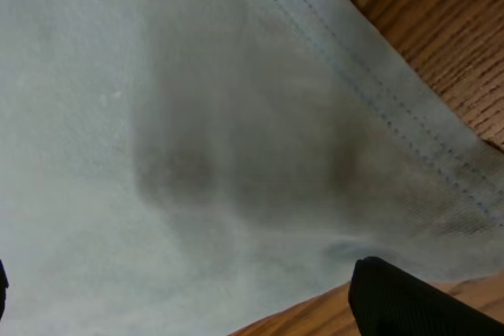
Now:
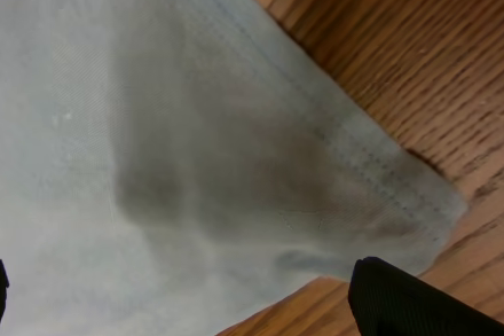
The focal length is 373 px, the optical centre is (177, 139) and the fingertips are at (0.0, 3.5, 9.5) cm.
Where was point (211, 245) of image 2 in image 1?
[251, 232]
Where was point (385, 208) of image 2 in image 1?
[456, 202]
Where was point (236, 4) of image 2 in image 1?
out of view
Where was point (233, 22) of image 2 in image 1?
out of view
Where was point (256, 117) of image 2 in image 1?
[315, 100]
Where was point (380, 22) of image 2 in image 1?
out of view
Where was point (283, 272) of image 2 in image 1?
[333, 263]
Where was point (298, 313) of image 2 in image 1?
[345, 306]
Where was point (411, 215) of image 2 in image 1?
[486, 210]
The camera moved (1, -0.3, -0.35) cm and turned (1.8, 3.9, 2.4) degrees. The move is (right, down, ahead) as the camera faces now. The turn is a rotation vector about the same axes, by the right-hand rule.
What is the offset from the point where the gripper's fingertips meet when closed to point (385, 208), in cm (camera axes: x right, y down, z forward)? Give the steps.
Same point in image 1: (456, 202)
Lens distortion: small
Without the rotation = (456, 202) rotated by (-1.8, -3.9, -2.4) degrees = (422, 200)
Parallax in x = 422 - 385 = 37 px
Pixels from centre = 422 - 177 = 245 px
Depth = (focal length * move right - pixels from centre * move ahead) / parallax = (373 * 1 - 245 * (-0.35)) / 37 = (373 - (-85.75)) / 37 = 458.75 / 37 = 12.4 cm
Right of the camera = (x - centre x) * depth / focal length = (385 - 177) * 12.4 / 373 = 6.9 cm
Down from the camera = (y - centre y) * depth / focal length = (208 - 139) * 12.4 / 373 = 2.3 cm
Offset = (right, down, depth) - fingertips = (6.9, 2.3, 12.4) - (0.0, 3.5, 9.5) = (6.9, -1.2, 2.9) cm
Is that point where the fingertips would close? no
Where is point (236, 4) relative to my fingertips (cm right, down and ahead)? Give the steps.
Same point in image 1: out of view, so can't triangulate
Depth by eye: about 11.7 cm
Right of the camera = (x - centre x) * depth / focal length = (236 - 177) * 11.7 / 373 = 1.9 cm
Down from the camera = (y - centre y) * depth / focal length = (4 - 139) * 11.7 / 373 = -4.2 cm
Offset = (right, down, depth) - fingertips = (1.9, -4.2, 11.7) - (0.0, 3.5, 9.5) = (1.9, -7.7, 2.2) cm
Is that point where the fingertips would close? no
